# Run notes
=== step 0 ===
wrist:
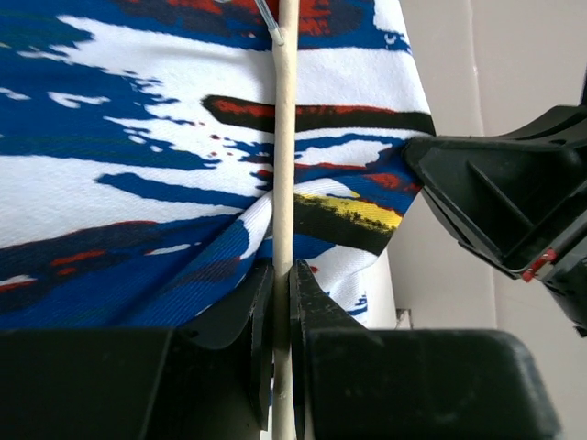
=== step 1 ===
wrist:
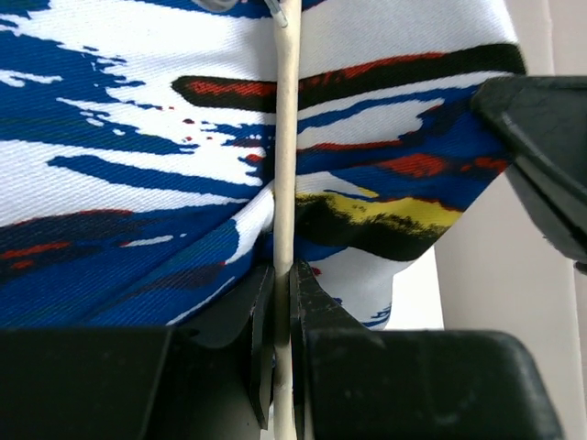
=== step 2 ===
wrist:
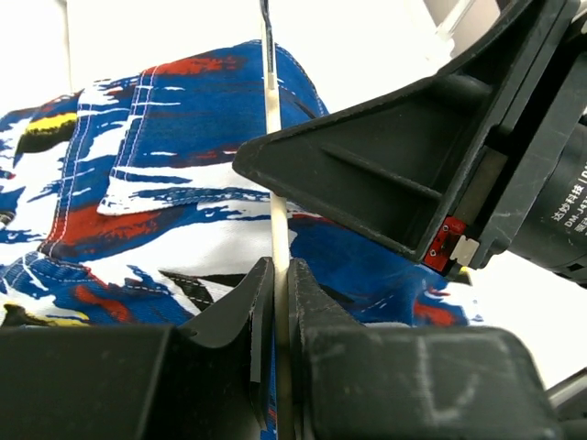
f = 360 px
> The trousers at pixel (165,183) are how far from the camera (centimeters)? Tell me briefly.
Maybe 20.2 centimetres.
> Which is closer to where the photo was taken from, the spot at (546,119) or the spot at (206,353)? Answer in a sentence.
The spot at (206,353) is closer.
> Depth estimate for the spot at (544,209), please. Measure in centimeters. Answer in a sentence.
The camera is 13.2 centimetres from the spot at (544,209).
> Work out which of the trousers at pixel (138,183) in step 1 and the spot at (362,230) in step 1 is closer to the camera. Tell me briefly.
Looks like the trousers at pixel (138,183) in step 1.
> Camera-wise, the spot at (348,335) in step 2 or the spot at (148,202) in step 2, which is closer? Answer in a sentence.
That's the spot at (348,335) in step 2.
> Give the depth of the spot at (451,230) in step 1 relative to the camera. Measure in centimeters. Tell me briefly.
About 49.2 centimetres.
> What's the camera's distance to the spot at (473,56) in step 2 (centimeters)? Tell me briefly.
Somewhere near 12.1 centimetres.
